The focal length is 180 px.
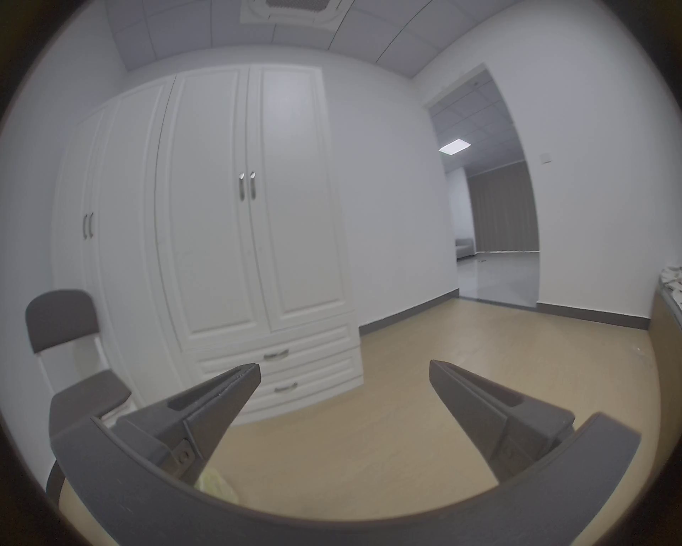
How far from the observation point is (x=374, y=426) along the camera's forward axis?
2.123 ft

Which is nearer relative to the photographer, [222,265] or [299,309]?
[222,265]

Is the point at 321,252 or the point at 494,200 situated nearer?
the point at 321,252

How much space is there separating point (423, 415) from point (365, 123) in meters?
2.170

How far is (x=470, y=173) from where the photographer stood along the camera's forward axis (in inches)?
177.72

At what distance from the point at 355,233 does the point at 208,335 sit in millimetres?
1199

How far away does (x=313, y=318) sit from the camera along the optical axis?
795 mm

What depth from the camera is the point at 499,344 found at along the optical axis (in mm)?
957

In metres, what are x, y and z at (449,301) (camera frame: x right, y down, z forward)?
(1.290, 0.335, 1.998)

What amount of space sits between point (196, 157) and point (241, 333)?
2.475ft

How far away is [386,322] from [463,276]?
220.8cm

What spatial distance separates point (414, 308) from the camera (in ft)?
5.824

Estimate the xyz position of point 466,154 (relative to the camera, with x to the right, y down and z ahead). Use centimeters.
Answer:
(339.6, -320.8, 383.4)

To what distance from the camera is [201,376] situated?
0.605 meters

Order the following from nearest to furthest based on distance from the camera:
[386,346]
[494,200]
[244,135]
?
[244,135] → [386,346] → [494,200]

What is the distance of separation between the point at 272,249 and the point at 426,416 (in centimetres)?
96.6

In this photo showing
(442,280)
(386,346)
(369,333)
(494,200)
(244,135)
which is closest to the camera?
(244,135)

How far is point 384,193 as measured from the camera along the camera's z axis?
154.5 centimetres

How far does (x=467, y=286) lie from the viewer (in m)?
2.343

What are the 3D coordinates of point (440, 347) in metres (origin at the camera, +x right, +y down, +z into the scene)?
(0.700, 0.517, 1.149)

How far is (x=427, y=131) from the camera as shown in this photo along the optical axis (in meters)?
1.763

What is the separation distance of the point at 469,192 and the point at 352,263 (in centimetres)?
542.1

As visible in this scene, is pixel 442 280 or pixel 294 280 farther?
pixel 442 280
